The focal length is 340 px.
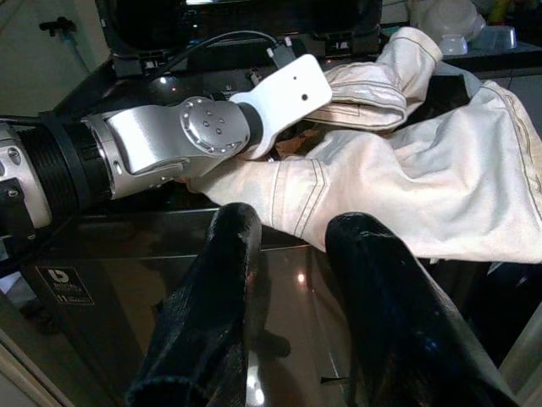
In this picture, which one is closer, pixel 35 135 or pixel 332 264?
pixel 332 264

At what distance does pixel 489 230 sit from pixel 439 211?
34 mm

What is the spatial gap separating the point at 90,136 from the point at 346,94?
0.678ft

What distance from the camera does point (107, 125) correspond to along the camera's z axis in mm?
215

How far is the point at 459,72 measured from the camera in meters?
0.352

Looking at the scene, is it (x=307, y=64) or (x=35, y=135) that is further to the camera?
(x=307, y=64)

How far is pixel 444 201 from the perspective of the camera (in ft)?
0.839

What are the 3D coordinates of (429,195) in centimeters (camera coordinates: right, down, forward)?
(12.1, -0.3, 25.9)

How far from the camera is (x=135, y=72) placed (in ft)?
2.278

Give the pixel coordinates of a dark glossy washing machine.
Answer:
(168, 279)

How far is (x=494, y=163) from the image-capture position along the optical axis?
256 millimetres

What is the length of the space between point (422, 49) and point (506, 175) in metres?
0.170

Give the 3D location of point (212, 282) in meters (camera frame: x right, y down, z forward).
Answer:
(-0.011, 0.016, 0.067)

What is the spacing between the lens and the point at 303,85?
274 mm

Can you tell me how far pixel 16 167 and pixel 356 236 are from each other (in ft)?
0.596

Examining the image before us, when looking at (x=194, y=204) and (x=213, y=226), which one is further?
(x=194, y=204)

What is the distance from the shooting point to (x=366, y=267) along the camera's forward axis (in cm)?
7.4

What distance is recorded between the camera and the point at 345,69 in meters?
0.323
